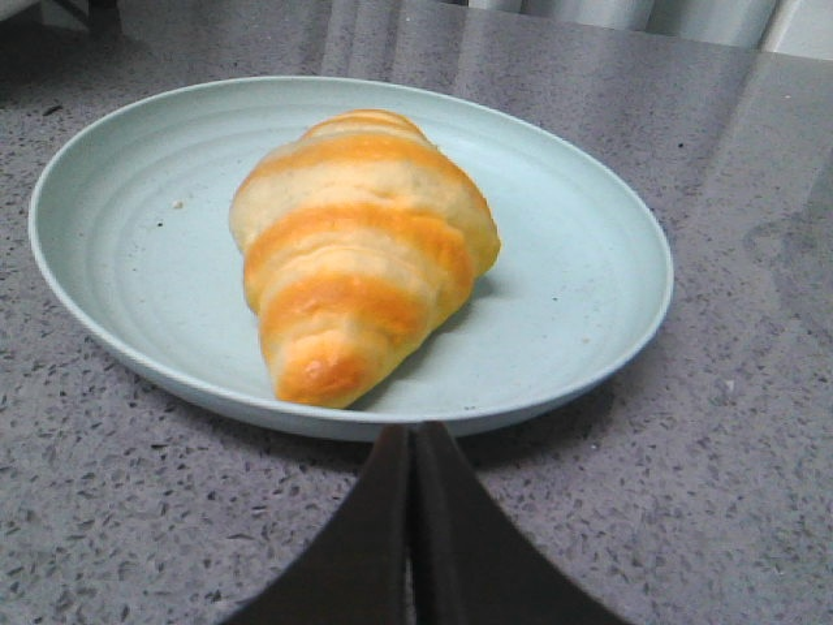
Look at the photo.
Prompt: i need the depth for the bread @ x=355, y=248
(in cm) Format: JSON
Response: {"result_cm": 16.9}

Prompt: Could you tell me the width of the bread @ x=355, y=248? (in cm) Format: JSON
Response: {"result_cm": 7.6}

Prompt: Please give distance of the pale green plate @ x=572, y=327 from the bread @ x=355, y=248. (in cm) Format: JSON
Response: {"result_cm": 8.3}

Prompt: Estimate how far from the lens the pale green plate @ x=572, y=327 is. (in cm) Format: JSON
Response: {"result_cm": 21.1}

